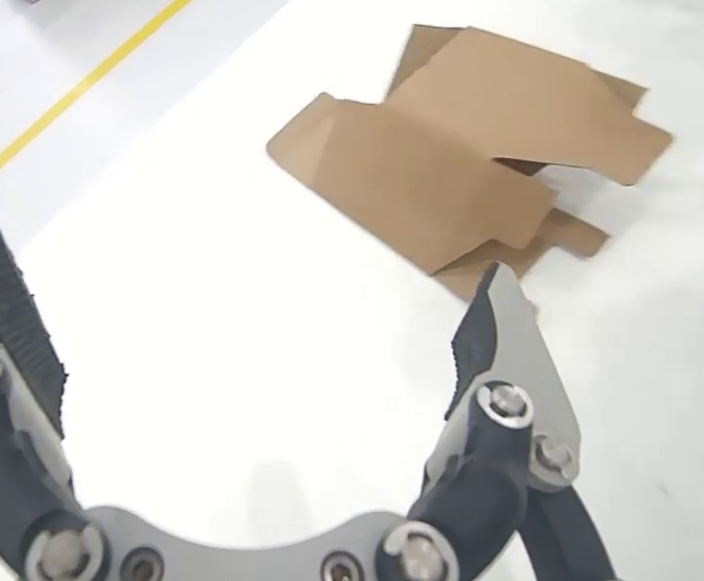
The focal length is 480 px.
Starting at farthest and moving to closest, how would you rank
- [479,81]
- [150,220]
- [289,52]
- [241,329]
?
[289,52] > [150,220] > [241,329] > [479,81]

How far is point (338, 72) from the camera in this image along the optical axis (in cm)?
40.6

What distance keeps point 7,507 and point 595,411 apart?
263 mm

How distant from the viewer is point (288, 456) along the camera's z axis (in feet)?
0.921

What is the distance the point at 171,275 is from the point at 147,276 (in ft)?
0.078

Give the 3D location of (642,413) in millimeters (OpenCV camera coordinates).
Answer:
(135, 57, 258)

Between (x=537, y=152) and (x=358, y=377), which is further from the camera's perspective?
(x=358, y=377)

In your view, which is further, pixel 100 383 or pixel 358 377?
pixel 100 383

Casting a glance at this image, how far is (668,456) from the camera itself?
24.8cm

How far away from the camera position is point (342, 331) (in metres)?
0.306

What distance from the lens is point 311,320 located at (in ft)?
1.030

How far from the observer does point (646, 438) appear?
25.3 centimetres

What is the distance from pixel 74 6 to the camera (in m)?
1.952

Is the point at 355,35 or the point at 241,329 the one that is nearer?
the point at 241,329

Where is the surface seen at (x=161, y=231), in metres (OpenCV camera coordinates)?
(-0.159, -0.049, 0.377)

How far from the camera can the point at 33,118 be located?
1.631 m

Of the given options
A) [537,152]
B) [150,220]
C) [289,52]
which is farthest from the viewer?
[289,52]

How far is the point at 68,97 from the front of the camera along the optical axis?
5.323 feet

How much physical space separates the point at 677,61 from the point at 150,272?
1.310ft

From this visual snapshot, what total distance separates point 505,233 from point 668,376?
10.1 centimetres

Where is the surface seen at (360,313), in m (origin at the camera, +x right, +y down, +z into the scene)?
(0.005, 0.014, 0.309)

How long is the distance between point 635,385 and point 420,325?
0.106 meters

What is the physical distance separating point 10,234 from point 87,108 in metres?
0.563
